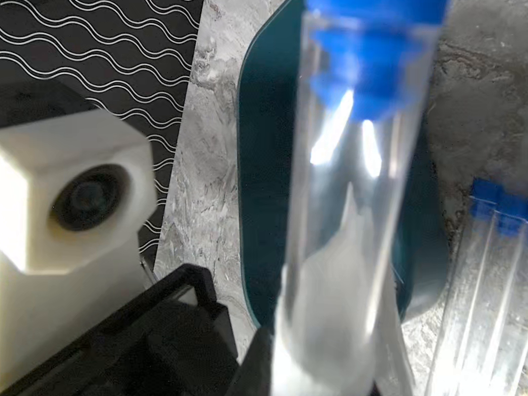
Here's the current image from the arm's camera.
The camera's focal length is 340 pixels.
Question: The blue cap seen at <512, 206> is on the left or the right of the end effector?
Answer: right

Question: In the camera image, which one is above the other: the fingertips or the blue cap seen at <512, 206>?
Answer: the blue cap seen at <512, 206>

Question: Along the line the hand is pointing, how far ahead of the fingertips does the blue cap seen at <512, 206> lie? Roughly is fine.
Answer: 9 centimeters

